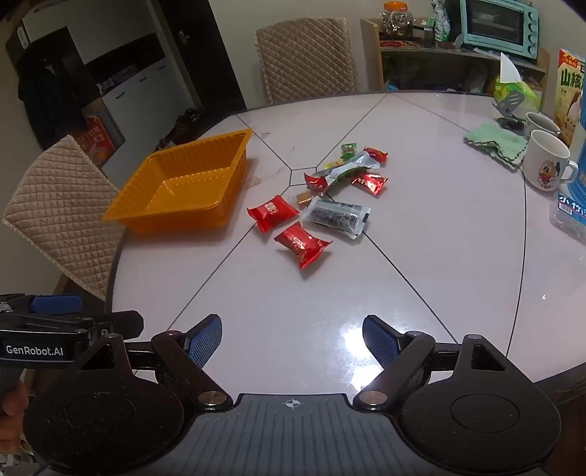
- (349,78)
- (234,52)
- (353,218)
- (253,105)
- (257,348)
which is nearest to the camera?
(257,348)

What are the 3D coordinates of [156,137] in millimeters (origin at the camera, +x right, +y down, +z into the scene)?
(-1392, -1172, 2356)

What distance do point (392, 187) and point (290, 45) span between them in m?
1.05

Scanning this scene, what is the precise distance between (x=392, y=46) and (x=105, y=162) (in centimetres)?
217.4

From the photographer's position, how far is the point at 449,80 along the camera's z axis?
1.12m

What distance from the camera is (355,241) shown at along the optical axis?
35.4cm

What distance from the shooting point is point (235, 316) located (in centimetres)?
32.7

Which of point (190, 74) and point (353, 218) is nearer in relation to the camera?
point (353, 218)

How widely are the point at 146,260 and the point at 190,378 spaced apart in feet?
1.41

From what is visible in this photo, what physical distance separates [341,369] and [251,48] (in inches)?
61.90

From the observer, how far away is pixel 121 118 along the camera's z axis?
1.85 meters

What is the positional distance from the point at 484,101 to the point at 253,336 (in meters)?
0.81

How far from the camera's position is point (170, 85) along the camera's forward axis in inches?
96.27

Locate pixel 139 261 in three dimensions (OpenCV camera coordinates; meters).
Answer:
(-0.273, 0.016, 0.431)

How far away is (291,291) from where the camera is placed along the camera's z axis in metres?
0.33

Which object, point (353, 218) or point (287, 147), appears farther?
point (287, 147)

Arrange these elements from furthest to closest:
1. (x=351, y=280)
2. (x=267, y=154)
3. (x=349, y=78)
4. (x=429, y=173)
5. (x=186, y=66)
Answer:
(x=186, y=66)
(x=349, y=78)
(x=267, y=154)
(x=429, y=173)
(x=351, y=280)

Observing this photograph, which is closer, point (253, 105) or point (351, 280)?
point (351, 280)

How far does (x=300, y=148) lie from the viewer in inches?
20.51

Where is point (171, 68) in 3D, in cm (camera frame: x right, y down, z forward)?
(-141.1, -213.4, 239.3)

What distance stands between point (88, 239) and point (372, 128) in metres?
1.03

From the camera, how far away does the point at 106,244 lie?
0.91 m

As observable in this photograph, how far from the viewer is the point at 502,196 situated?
13.34 inches
